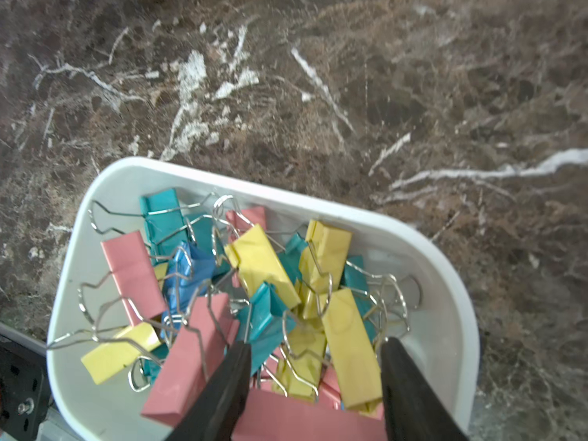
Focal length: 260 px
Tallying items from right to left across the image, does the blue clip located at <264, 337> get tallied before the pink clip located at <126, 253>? yes
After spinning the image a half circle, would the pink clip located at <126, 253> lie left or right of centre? right
